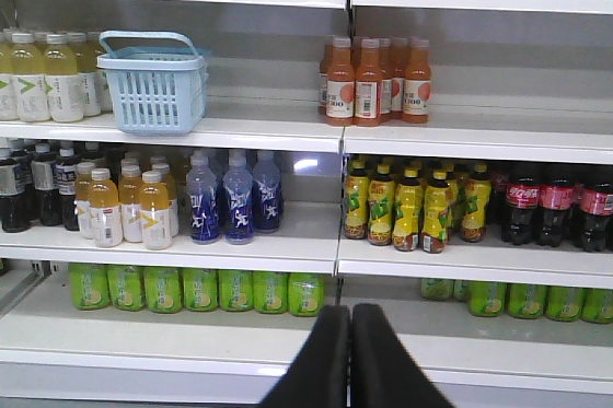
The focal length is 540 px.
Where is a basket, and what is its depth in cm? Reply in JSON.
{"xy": [157, 83], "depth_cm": 110.2}
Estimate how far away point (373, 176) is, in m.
1.196
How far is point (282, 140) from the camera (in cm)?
104.8
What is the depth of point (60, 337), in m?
1.402
